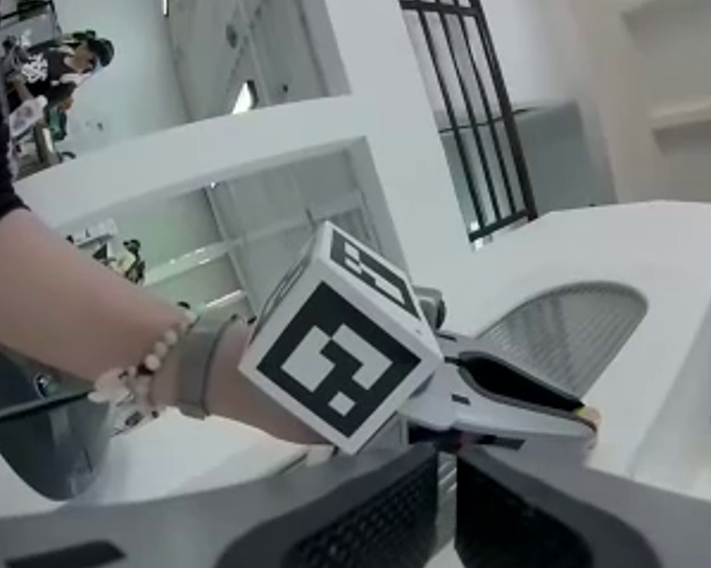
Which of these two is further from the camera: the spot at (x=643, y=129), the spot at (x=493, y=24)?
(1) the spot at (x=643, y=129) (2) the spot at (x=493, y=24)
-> (1)
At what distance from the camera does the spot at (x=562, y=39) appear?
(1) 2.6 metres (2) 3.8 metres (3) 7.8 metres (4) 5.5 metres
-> (1)
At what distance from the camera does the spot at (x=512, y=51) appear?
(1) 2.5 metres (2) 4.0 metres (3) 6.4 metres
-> (1)
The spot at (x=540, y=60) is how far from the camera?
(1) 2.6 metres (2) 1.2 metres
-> (1)
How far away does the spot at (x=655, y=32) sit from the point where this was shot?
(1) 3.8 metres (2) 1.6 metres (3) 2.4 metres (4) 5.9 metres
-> (3)
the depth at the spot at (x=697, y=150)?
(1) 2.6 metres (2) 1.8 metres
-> (1)
